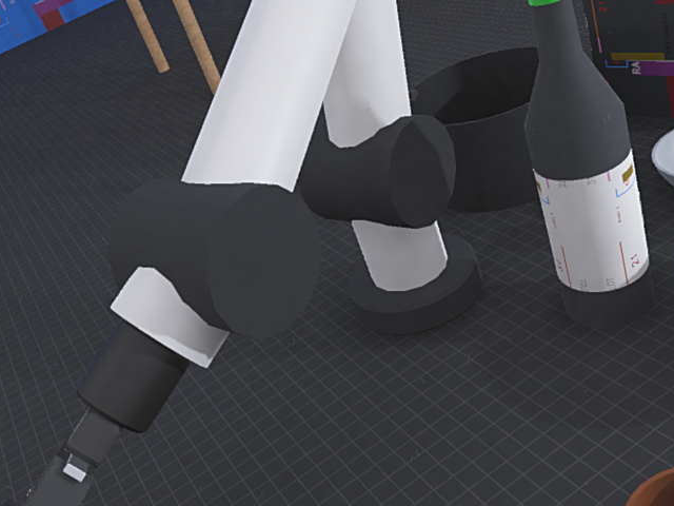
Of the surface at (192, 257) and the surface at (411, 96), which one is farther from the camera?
the surface at (411, 96)
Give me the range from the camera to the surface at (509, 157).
around 88.3 cm
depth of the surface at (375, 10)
around 67.8 cm
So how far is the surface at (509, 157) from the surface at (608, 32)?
around 22.0 cm
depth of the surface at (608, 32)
around 96.1 cm
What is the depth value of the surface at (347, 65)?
around 69.1 cm
